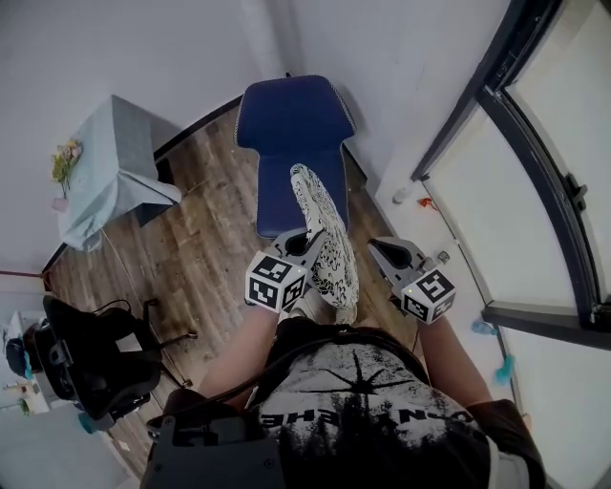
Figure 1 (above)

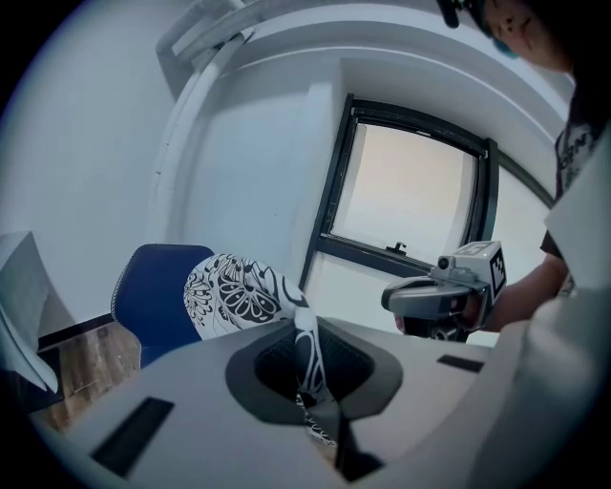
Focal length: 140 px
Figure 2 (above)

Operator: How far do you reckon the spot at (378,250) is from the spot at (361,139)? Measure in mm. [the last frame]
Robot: 652
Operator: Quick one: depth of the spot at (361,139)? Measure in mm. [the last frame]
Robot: 699
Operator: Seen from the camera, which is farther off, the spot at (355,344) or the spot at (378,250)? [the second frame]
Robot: spot at (378,250)
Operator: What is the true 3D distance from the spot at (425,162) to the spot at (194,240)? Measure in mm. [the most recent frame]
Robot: 1431
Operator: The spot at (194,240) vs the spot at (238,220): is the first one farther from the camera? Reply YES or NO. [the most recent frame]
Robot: YES
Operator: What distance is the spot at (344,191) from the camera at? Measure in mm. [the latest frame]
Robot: 775
